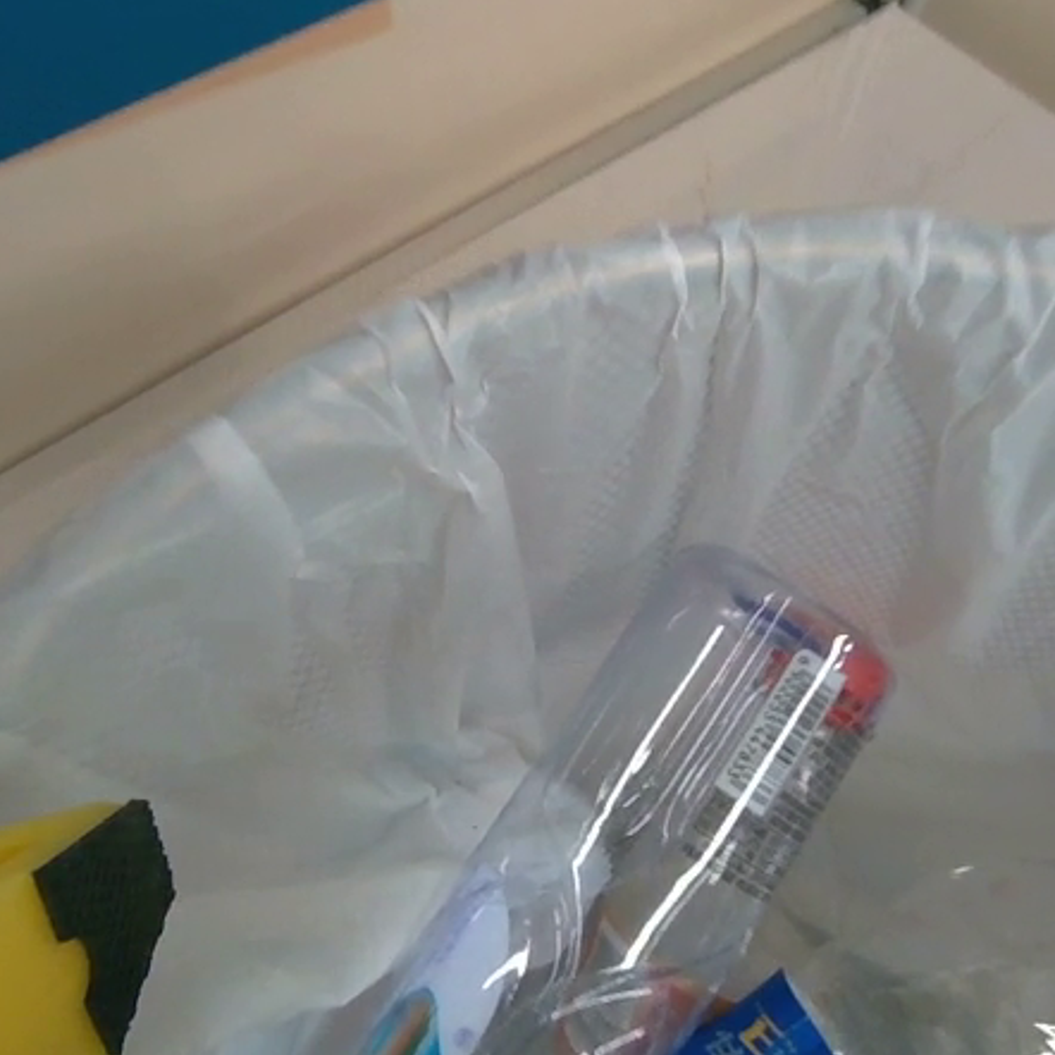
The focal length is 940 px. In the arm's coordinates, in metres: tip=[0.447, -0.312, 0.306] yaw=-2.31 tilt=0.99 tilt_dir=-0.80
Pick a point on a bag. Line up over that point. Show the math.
Bag: at (316, 645)
Going straight down, the gripper lands at: (556, 1004)
Error right in the picture ~ -0.042 m
Error up in the picture ~ 0.036 m
Picture right, in the arm's axes = (cos(yaw), sin(yaw)) = (cos(-2.31), sin(-2.31)) = (-0.674, -0.739)
Picture up, in the arm's axes = (-sin(yaw), cos(yaw)) = (0.739, -0.674)
Move = error right * picture right + error up * picture up = -0.042 * (-0.674, -0.739) + 0.036 * (0.739, -0.674) = (0.055, 0.007) m
Target = tip + move = (0.447, -0.312) + (0.055, 0.007) = (0.502, -0.305) m
Distance to move = sqrt(0.055**2 + 0.007**2) = 0.055 m
Already lined up (within 0.02 m)? 0.055 >= 0.02, so no
